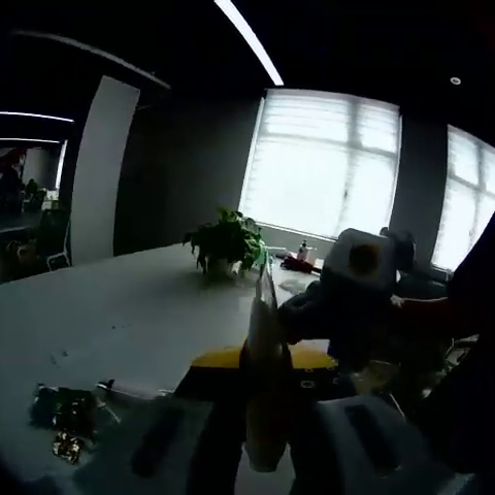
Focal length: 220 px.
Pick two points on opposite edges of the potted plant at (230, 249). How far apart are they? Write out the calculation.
Physical size ~ 30.7 cm
Opposite edges: (211, 224), (246, 270)
Size in pixels = sqrt((246 - 211)**2 + (270 - 224)**2) = 58 px
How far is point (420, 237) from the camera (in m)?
1.975
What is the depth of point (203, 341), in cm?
59.1
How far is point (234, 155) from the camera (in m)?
2.571
